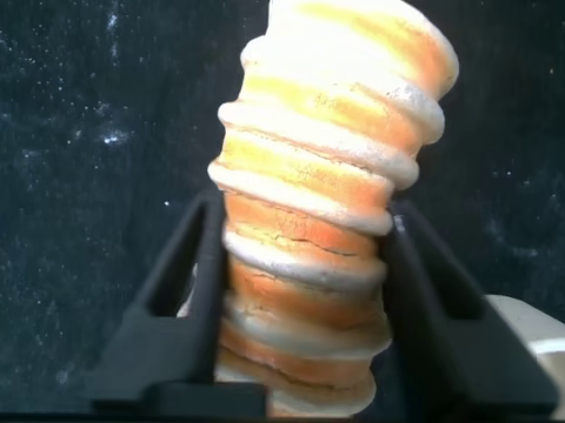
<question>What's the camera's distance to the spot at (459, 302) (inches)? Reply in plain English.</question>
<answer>The z-distance from the camera to the spot at (459, 302) is 3.8 inches.</answer>
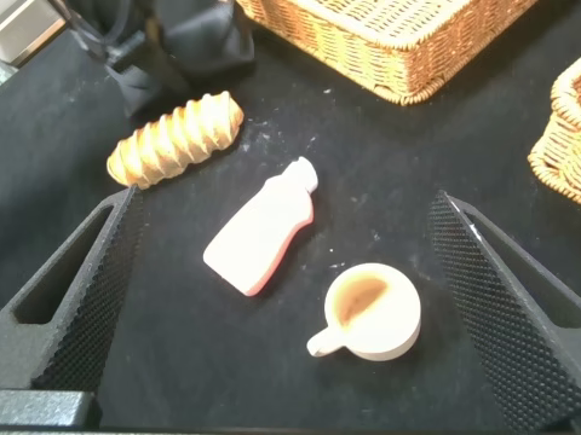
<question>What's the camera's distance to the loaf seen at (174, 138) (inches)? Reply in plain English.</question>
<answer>The z-distance from the camera to the loaf seen at (174, 138) is 14.6 inches.</answer>
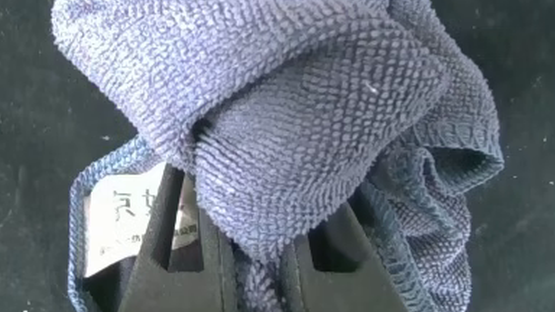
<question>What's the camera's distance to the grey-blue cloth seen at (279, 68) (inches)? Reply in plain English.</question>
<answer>The z-distance from the camera to the grey-blue cloth seen at (279, 68) is 3.2 inches.</answer>
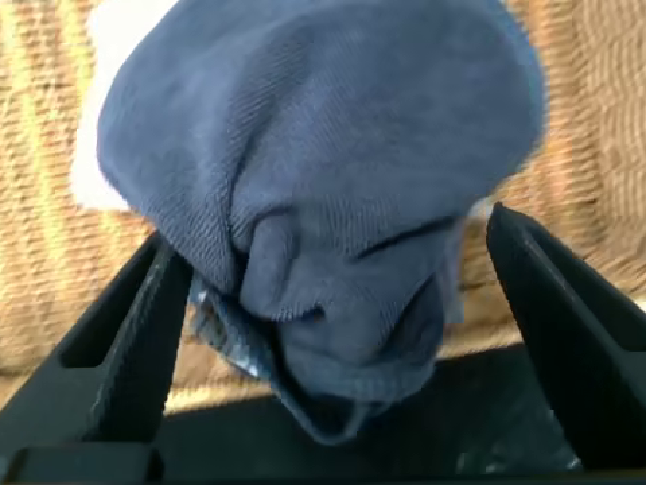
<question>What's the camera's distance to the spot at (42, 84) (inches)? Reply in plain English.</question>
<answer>The z-distance from the camera to the spot at (42, 84) is 7.9 inches.</answer>
